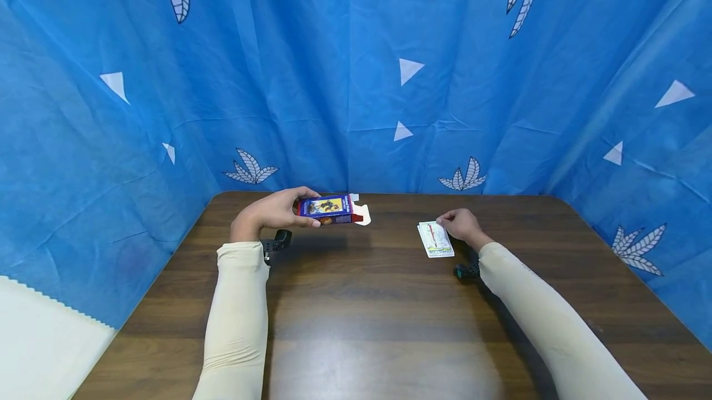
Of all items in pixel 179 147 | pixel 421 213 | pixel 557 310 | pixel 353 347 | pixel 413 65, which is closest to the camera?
pixel 557 310

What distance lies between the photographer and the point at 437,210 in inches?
27.75

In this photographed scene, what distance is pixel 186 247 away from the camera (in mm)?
576

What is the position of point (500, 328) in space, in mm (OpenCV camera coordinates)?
(255, 254, 455)

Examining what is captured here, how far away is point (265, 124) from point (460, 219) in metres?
0.503

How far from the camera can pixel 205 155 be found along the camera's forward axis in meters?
0.640

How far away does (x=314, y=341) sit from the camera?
0.429 meters

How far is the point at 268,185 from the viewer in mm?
728

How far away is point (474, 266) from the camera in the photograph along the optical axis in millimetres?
493

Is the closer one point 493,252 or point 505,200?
point 493,252

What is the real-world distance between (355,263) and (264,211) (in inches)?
9.62

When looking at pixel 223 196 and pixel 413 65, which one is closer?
pixel 413 65

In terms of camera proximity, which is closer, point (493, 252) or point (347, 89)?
point (493, 252)

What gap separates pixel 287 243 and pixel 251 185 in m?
0.351

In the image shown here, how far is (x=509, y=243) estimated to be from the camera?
1.925 ft

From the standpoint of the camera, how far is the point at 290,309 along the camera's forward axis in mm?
472

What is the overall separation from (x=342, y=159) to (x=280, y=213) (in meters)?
0.280

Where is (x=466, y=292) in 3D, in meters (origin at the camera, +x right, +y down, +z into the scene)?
(0.216, 0.204, 0.506)

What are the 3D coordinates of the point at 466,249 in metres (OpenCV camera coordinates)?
(0.246, 0.123, 0.575)

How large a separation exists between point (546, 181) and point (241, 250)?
0.794m

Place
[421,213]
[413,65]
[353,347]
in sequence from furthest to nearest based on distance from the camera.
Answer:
[421,213] > [413,65] > [353,347]

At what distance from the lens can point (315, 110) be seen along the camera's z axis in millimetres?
572

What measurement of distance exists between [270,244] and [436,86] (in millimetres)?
481
